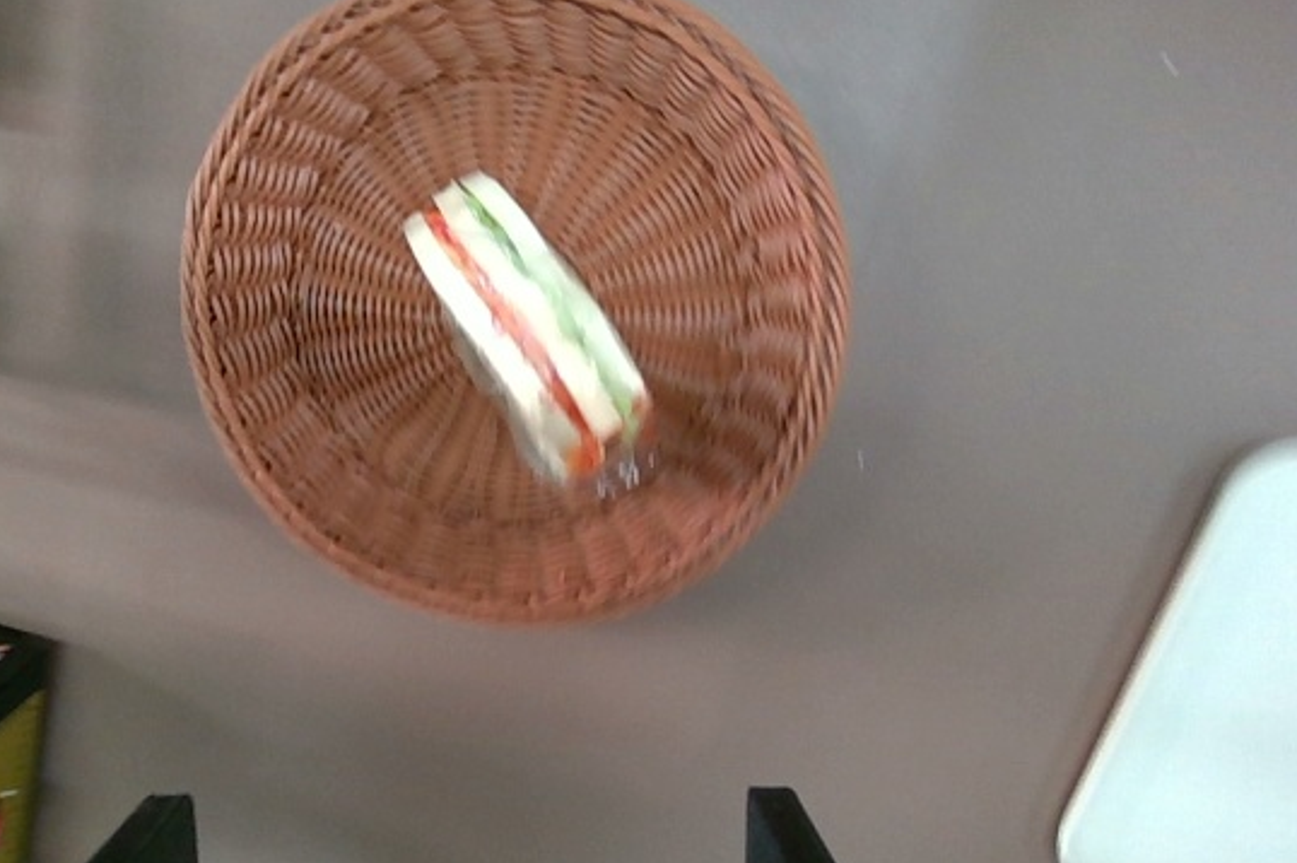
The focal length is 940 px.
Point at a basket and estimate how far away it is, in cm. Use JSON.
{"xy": [338, 524], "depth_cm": 45.3}
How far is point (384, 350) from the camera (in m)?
0.463
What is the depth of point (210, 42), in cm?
44.0
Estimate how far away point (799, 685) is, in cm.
50.7
